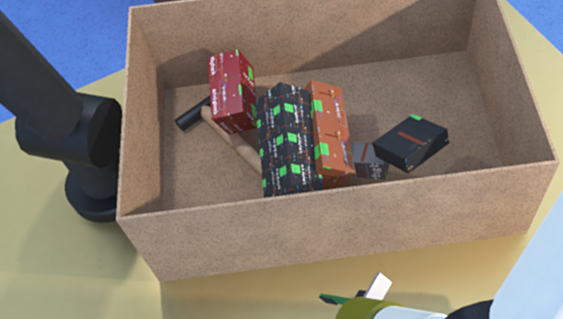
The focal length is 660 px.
Which of point 504,175 and point 369,132 is at the front, depth-wise?
=> point 504,175
Point 169,318 and point 392,103: which is further from the camera?
=> point 392,103
How far would I have to move to get from point 477,218 to point 492,46 in a straight line, in m? Number only.
=> 0.303
need distance point 504,175 to point 169,318
Give it in m. Number only.
=> 0.554
How much distance lies between point 392,103 and the box seen at 411,143, point to point, in m? Number only.
=> 0.219
Straight-line distance, point 424,235 to point 369,132, in m? Number only.
=> 0.243
Point 424,235: more than 0.6 m from the lens or not?
=> Yes.
Work out how far the box seen at 411,143 is from the camera's viewpoint. Give it in m. Number only.
=> 1.010
